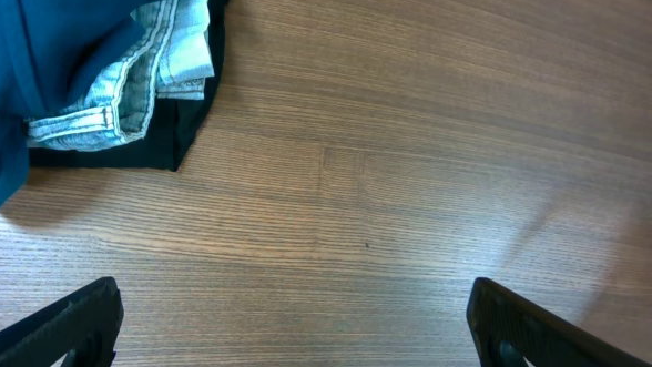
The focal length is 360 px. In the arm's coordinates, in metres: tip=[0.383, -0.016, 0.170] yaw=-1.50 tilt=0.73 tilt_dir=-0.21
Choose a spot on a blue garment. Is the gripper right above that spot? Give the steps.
Blue garment: at (39, 28)
Where the gripper would land: (235, 271)
Offset right in the image: about -0.104 m
Offset up in the image: about 0.110 m
Image right, in the arm's axes = (cos(yaw), sin(yaw)) = (cos(-1.50), sin(-1.50)) = (0.071, -0.997)
Image up, in the arm's axes = (-sin(yaw), cos(yaw)) = (0.997, 0.071)
Move = offset right * image right + offset up * image up = -0.104 * (0.071, -0.997) + 0.110 * (0.997, 0.071) = (0.102, 0.111) m
Goal = tip + move = (0.383, -0.016) + (0.102, 0.111) = (0.485, 0.095) m
Distance to move = sqrt(0.102^2 + 0.111^2) = 0.151 m
Lined up (within 0.02 m)? 0.151 >= 0.02, so no
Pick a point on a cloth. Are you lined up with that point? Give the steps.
Cloth: at (155, 152)
Where the gripper would land: (235, 271)
Offset right in the image: about -0.061 m
Offset up in the image: about 0.079 m
Image right, in the arm's axes = (cos(yaw), sin(yaw)) = (cos(-1.50), sin(-1.50)) = (0.071, -0.997)
Image up, in the arm's axes = (-sin(yaw), cos(yaw)) = (0.997, 0.071)
Move = offset right * image right + offset up * image up = -0.061 * (0.071, -0.997) + 0.079 * (0.997, 0.071) = (0.074, 0.066) m
Goal = tip + move = (0.383, -0.016) + (0.074, 0.066) = (0.457, 0.050) m
Distance to move = sqrt(0.074^2 + 0.066^2) = 0.099 m
Lined up (within 0.02 m)? 0.099 >= 0.02, so no
